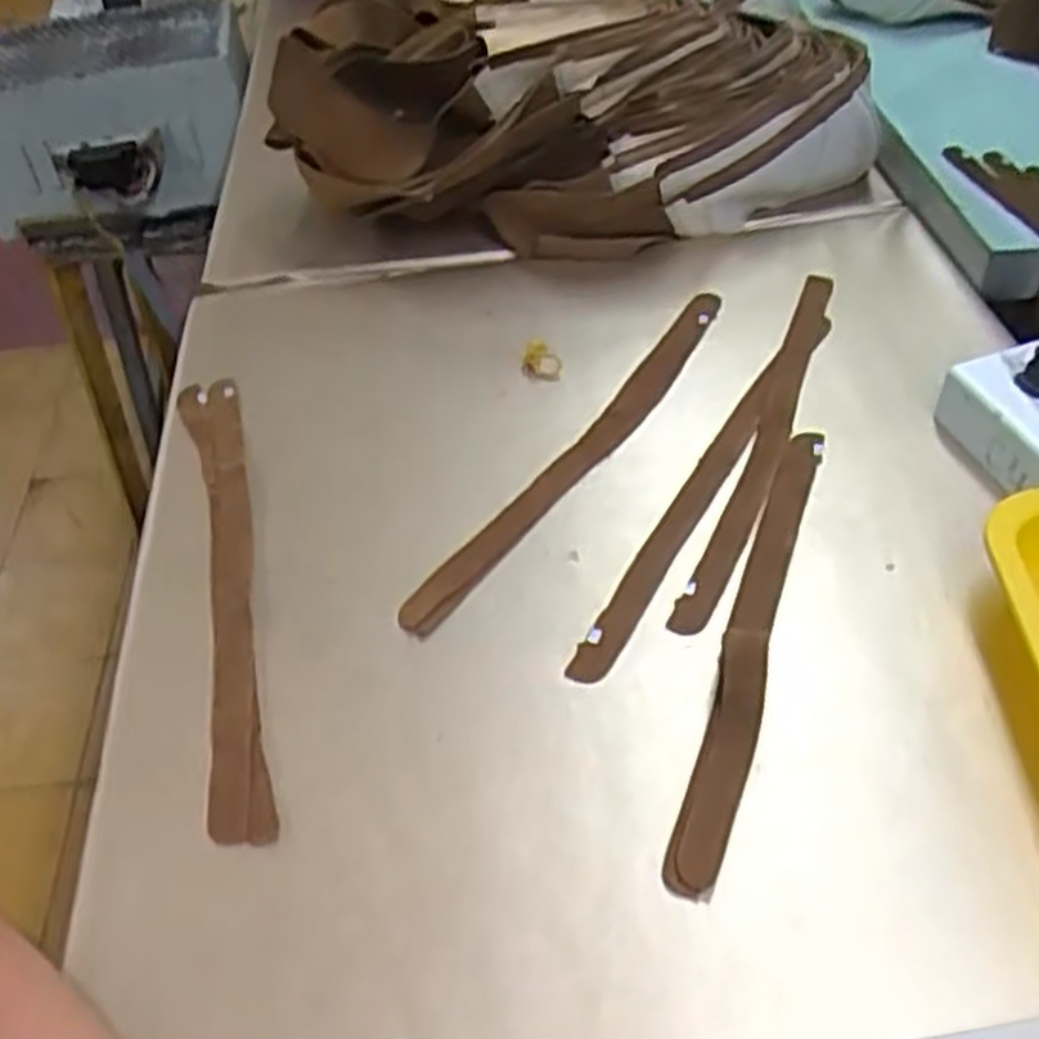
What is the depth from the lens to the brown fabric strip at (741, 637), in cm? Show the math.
Edge pixels: (809, 432), (685, 898)
True size parallel to the image plane ≈ 22.9 cm
Size in pixels = √((809 - 685)² + (898 - 432)²) = 482 px
Focal length ≈ 1010 px
Distance from the camera = focal length · true size / size in pixels = 1010 · 22.9 / 482 = 48.0 cm
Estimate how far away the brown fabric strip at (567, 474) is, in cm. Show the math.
Edge pixels: (721, 302), (409, 632)
True size parallel to the image plane ≈ 26.1 cm
Size in pixels = √((721 - 409)² + (632 - 302)²) = 454 px
Distance from the camera = focal length · true size / size in pixels = 1010 · 26.1 / 454 = 58.1 cm
